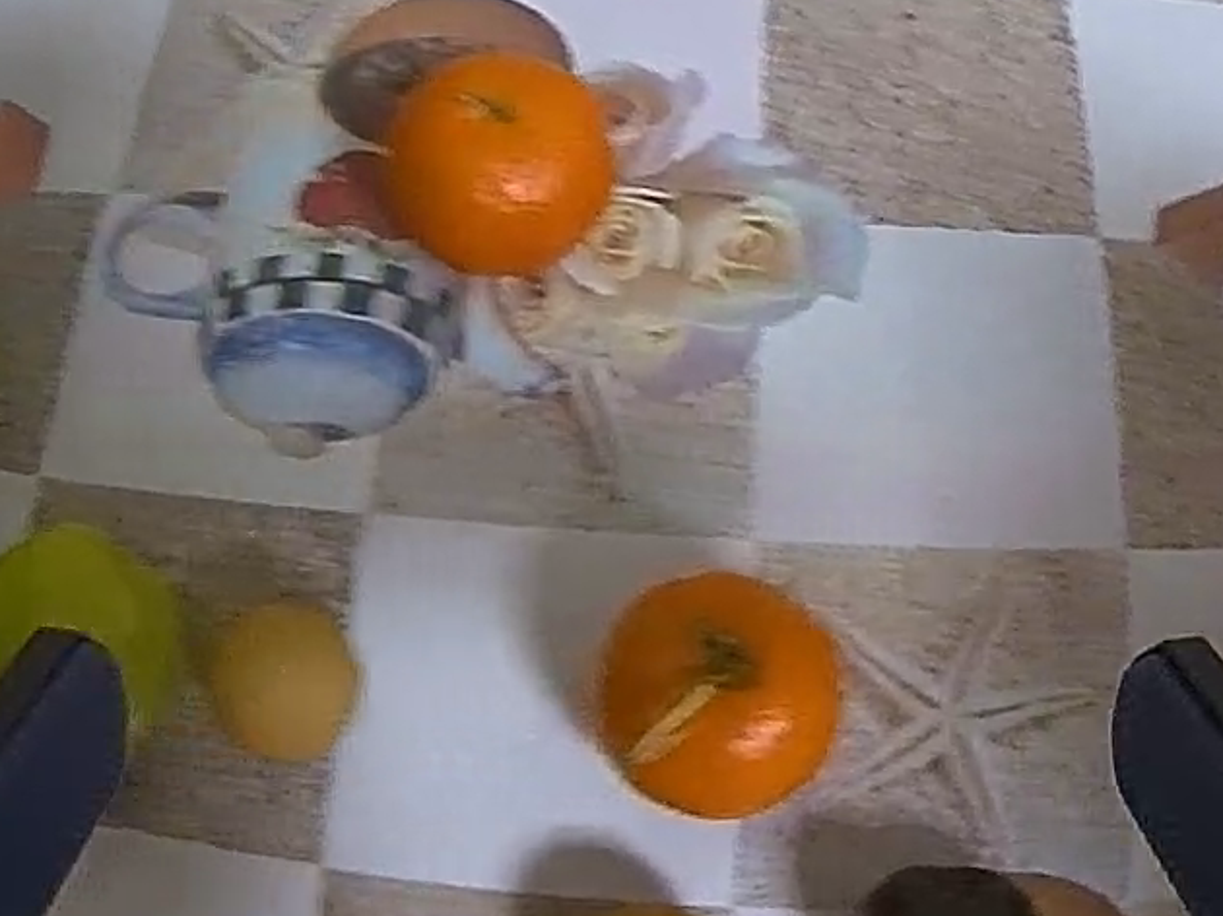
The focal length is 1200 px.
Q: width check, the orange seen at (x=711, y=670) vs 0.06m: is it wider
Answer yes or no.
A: no
